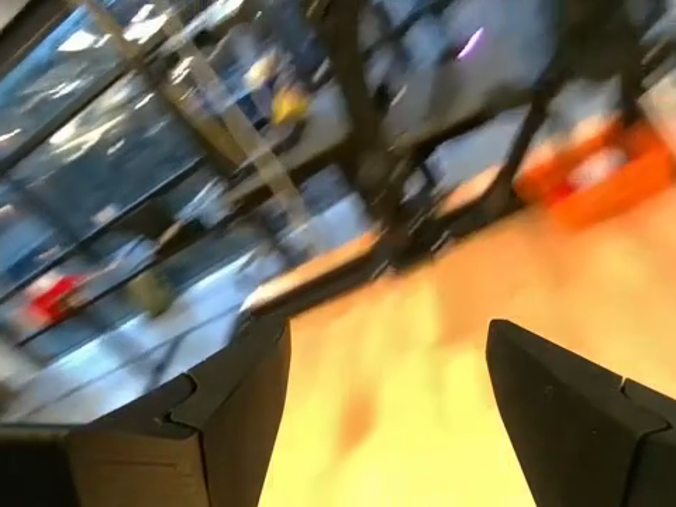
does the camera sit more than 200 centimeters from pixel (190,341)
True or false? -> true
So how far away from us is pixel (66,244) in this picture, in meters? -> 3.840 meters, roughly.
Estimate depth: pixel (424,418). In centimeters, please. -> About 48.1 centimeters.
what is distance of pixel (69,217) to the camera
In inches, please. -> 146.7 inches, roughly.
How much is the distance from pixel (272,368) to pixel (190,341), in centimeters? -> It comes to 343.6 centimeters.
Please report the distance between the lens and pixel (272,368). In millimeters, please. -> 88 millimeters from the camera.
